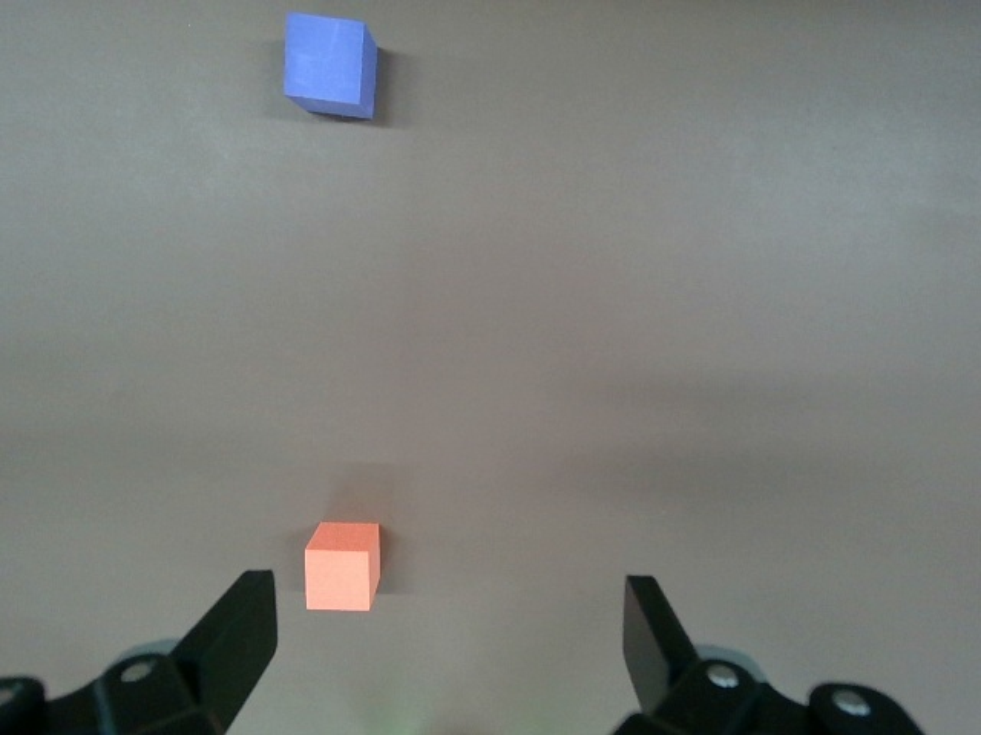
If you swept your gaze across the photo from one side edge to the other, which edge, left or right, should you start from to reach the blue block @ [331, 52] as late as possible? right
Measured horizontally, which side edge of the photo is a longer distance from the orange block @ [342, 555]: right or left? right
